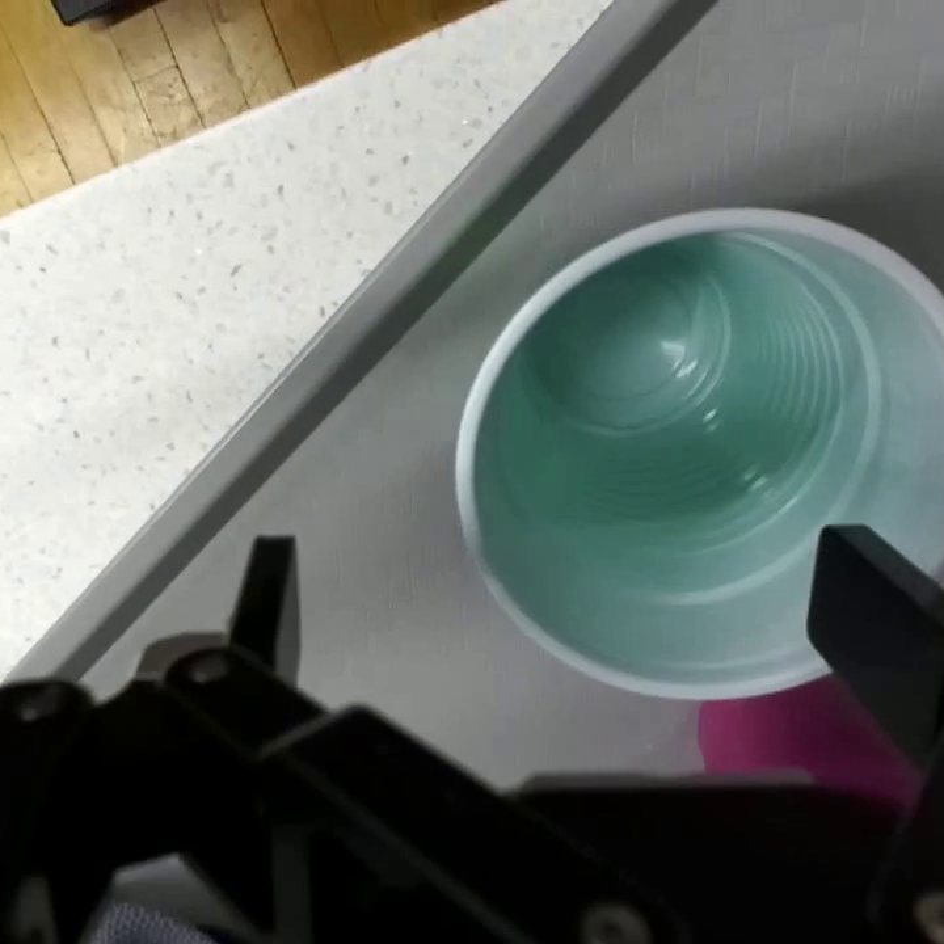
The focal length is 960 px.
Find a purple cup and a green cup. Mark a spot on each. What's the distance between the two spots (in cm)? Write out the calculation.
Purple cup: pixel (772, 728), depth ≈ 28.0 cm
Green cup: pixel (681, 432), depth ≈ 28.4 cm
Offset in the image plane ≈ 9.0 cm
Depth offset = 28.4 - 28.0 = 0.4 cm
Straight-line distance = √(offset in the image plane² + depth offset²) = √(9.0² + 0.4²) = 9.0 cm
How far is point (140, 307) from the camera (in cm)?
29.8
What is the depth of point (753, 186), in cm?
26.7
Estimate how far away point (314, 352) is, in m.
0.29
